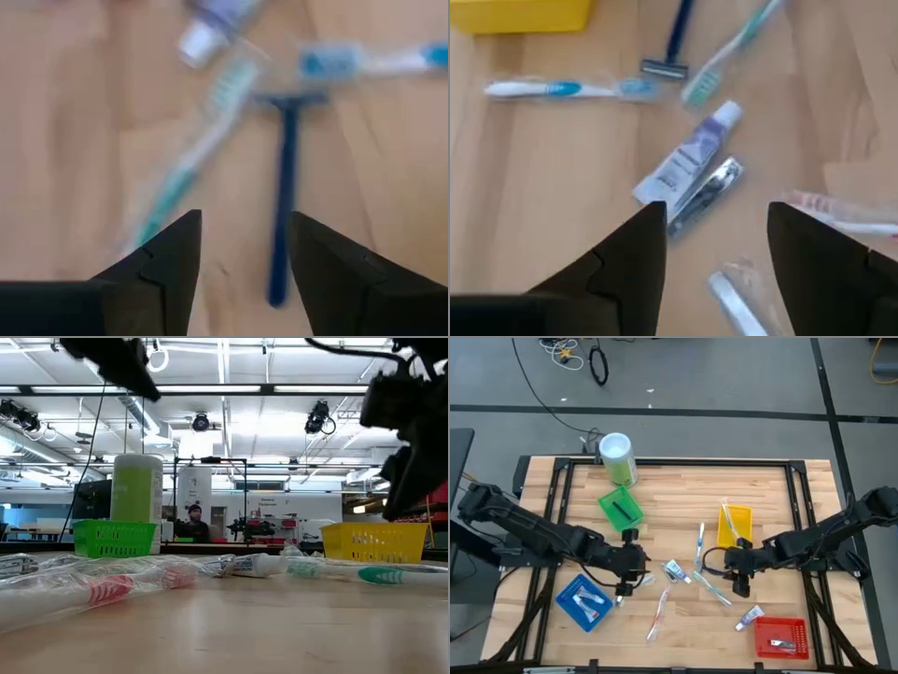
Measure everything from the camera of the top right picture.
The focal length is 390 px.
the blue toothbrush at 567,88 separation from fingertips (cm):
25
tool tip to the nail clipper at 713,189 along axis (cm):
16
